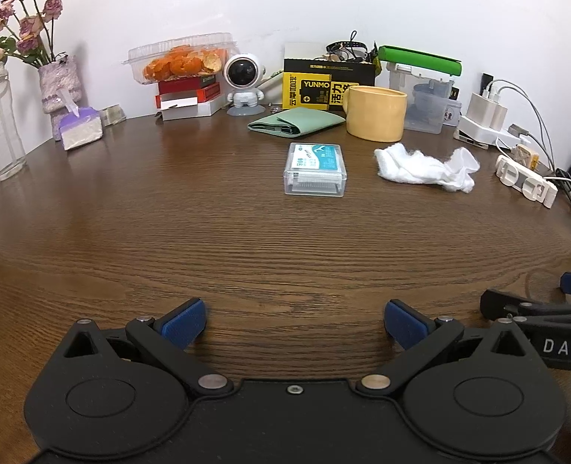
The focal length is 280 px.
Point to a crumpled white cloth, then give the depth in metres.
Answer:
[427,167], 0.277 metres

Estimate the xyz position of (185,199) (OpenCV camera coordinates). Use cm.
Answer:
(-10.0, -3.3, 26.4)

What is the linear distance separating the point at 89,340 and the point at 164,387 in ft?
0.136

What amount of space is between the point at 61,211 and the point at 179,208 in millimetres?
176

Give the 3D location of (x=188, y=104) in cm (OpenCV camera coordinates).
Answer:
(-20.8, -27.0, 52.2)

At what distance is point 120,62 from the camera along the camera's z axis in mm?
553

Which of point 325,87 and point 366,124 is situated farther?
point 325,87

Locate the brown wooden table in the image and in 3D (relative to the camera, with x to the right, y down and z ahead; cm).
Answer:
(176, 231), at (-9.2, -0.1, 22.2)

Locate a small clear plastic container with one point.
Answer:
(315, 168)

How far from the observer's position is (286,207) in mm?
248

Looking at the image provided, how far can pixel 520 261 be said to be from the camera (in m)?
0.179

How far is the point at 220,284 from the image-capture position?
176 mm

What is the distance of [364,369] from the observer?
0.126 metres

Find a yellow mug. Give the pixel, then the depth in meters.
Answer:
(375, 113), 0.369 meters

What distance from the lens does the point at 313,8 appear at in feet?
1.553

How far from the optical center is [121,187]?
29.5 cm

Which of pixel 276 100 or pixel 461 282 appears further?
pixel 276 100

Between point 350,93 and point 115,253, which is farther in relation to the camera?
point 350,93

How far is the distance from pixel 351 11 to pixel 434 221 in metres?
0.545

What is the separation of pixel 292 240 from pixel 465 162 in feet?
0.720

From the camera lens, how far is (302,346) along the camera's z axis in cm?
13.9
